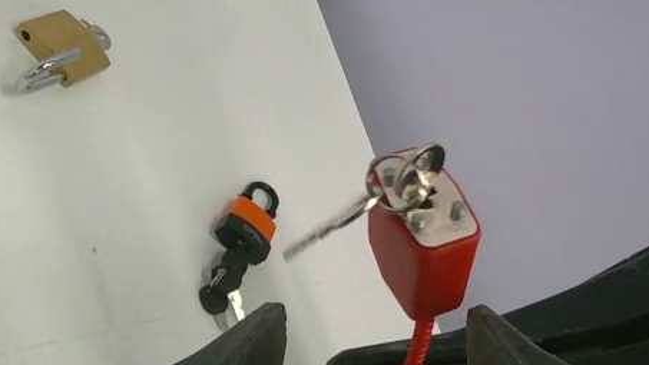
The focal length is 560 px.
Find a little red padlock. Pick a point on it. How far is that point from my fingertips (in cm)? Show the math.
Where the fingertips would meet: pixel (372, 318), depth ≈ 14.9 cm
Little red padlock: pixel (245, 229), depth ≈ 44.4 cm
Ahead = object depth − fingertip depth = 44.4 − 14.9 = 29.5 cm
Right of the fingertips ≈ -10.8 cm
Down from the fingertips ≈ -3.3 cm
Straight-line distance = √(ahead² + right² + down²) = √(29.5² + (-10.8)² + (-3.3)²) = 31.6 cm
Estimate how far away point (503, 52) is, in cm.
62.9
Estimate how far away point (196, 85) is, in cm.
49.3
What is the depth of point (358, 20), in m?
0.737
